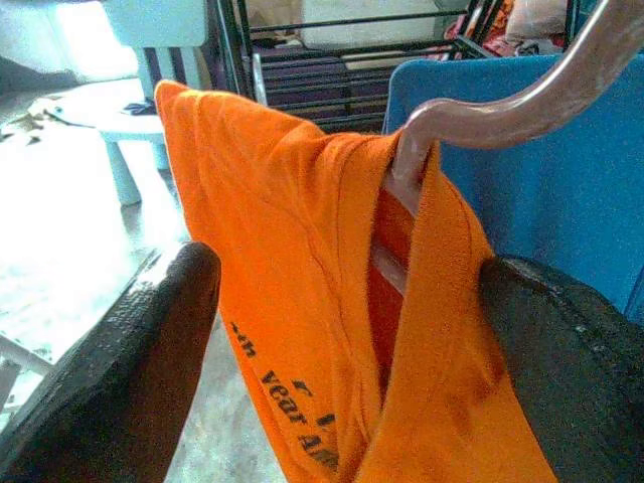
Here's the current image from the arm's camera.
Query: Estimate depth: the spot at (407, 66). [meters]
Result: roughly 0.251 meters
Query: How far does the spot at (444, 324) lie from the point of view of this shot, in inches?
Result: roughly 3.7 inches
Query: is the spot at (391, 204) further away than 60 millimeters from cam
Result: yes
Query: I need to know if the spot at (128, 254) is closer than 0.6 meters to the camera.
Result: no
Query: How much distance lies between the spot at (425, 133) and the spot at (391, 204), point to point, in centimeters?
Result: roughly 2.0 centimeters
